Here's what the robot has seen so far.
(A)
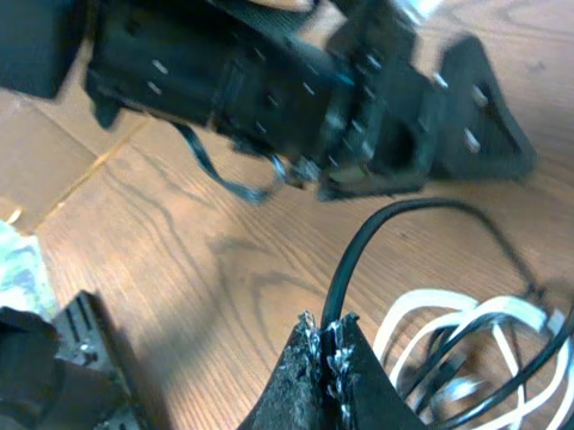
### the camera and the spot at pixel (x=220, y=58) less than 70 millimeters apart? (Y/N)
N.

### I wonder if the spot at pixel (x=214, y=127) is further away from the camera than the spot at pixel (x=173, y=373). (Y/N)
N.

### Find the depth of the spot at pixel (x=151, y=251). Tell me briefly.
It's 571 millimeters away.

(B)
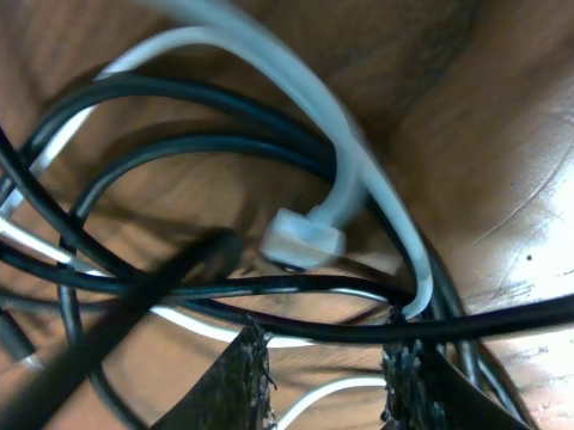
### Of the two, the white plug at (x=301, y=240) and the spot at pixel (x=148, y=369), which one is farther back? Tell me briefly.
The spot at pixel (x=148, y=369) is farther.

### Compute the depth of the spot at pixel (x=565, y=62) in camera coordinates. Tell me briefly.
It's 60 millimeters away.

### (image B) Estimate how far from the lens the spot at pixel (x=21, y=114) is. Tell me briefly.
Depth: 107 millimeters.

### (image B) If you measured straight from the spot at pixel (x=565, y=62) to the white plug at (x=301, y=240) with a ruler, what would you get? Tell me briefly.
Close to 60 millimeters.

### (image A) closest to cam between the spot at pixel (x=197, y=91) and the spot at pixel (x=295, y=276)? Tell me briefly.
The spot at pixel (x=197, y=91) is closest.

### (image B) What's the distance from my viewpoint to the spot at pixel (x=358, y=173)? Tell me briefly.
Estimated at 80 millimeters.

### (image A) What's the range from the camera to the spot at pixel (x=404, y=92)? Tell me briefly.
Around 154 millimeters.

